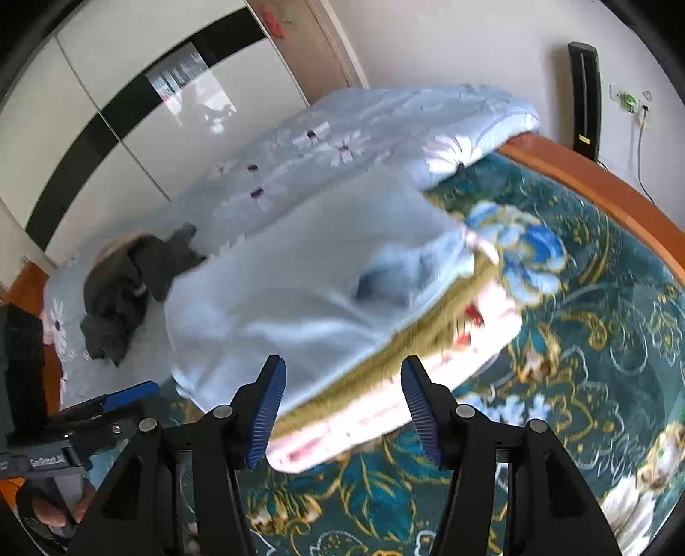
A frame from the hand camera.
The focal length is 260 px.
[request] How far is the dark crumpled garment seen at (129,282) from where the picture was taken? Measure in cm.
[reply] The dark crumpled garment seen at (129,282) sits about 47 cm away.
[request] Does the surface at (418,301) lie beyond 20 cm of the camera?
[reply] No.
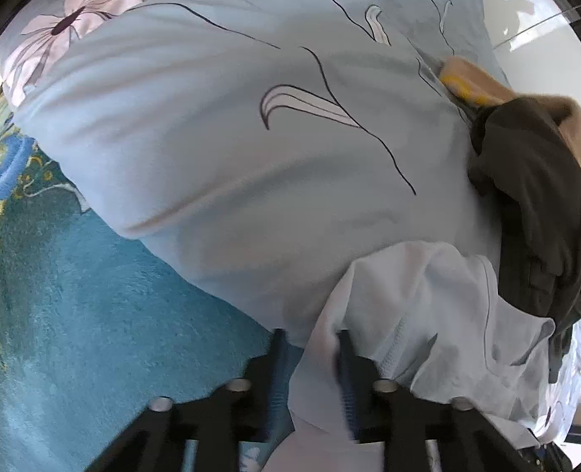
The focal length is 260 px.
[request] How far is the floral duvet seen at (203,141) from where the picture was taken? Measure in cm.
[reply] The floral duvet seen at (203,141) sits about 11 cm away.
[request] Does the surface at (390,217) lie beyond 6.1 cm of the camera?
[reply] Yes.
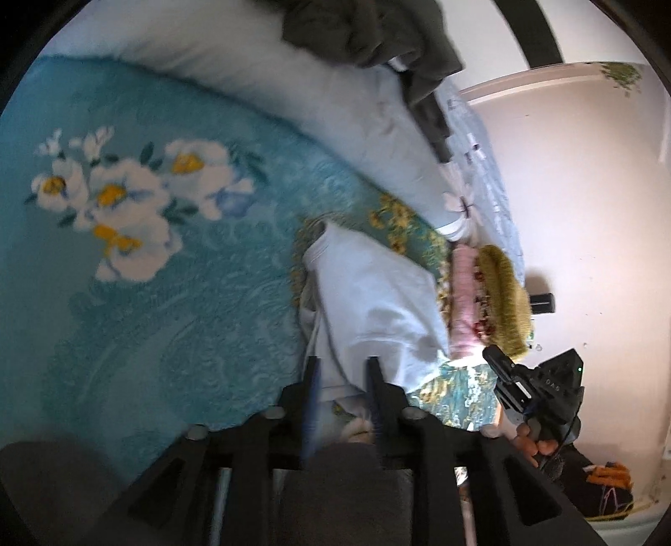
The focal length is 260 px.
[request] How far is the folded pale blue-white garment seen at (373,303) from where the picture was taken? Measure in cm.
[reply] The folded pale blue-white garment seen at (373,303) sits about 27 cm away.
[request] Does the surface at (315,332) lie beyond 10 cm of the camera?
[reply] Yes.
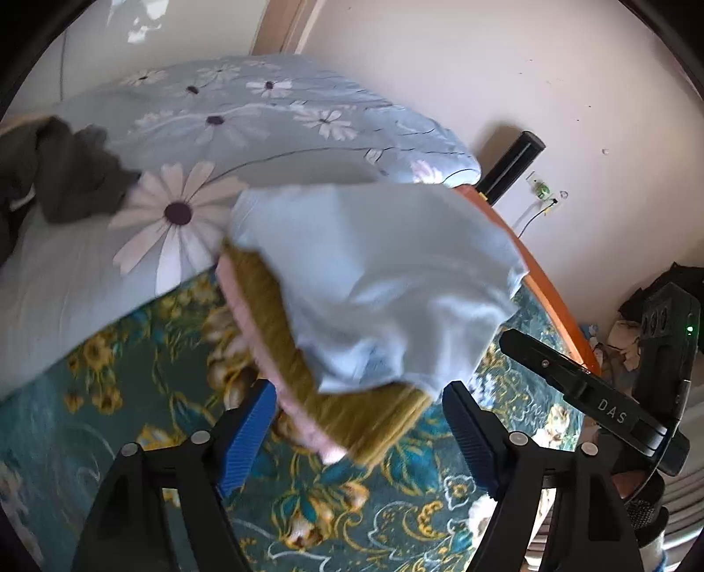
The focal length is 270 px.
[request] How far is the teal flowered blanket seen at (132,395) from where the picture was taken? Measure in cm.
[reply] The teal flowered blanket seen at (132,395) sits about 20 cm away.
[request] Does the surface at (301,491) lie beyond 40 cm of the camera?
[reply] No.
